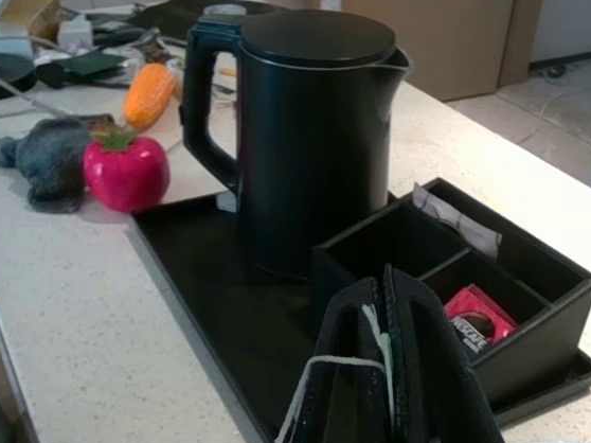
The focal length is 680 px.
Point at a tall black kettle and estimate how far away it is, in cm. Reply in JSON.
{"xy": [321, 58], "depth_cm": 48.4}
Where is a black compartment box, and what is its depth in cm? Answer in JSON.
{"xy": [542, 288], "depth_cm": 46.9}
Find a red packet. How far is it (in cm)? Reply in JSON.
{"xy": [481, 323], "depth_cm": 46.6}
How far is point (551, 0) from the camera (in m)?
3.215
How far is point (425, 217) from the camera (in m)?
0.521
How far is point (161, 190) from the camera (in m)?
0.677
